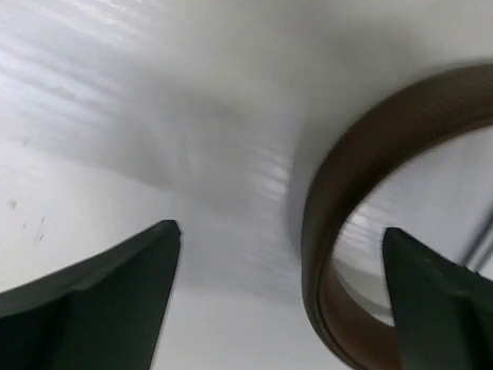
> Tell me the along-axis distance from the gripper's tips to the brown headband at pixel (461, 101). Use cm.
1.6 cm along the approach axis.
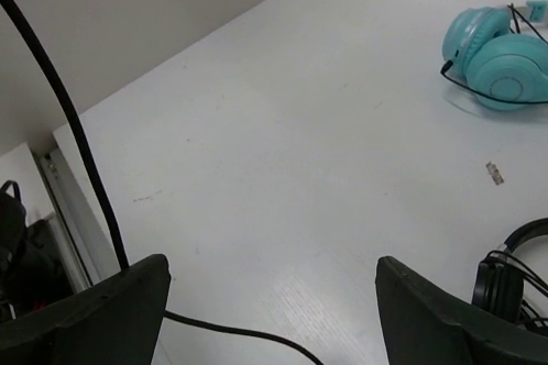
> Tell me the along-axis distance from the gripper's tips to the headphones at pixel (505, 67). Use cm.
32.8 cm along the approach axis.
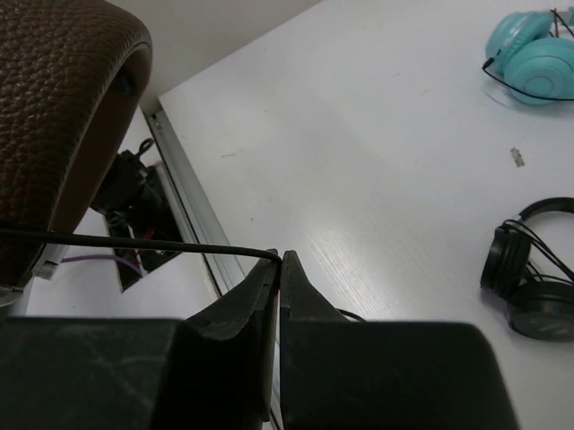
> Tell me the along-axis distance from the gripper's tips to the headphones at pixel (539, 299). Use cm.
6.1 cm along the approach axis.
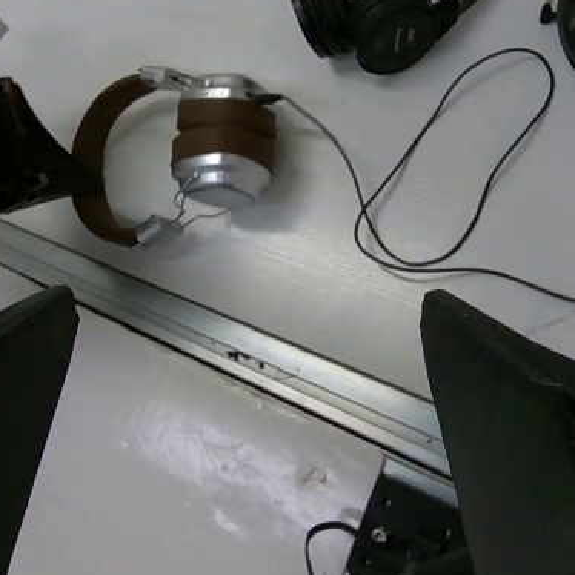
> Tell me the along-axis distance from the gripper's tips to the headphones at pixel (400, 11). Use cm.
30.9 cm along the approach axis.
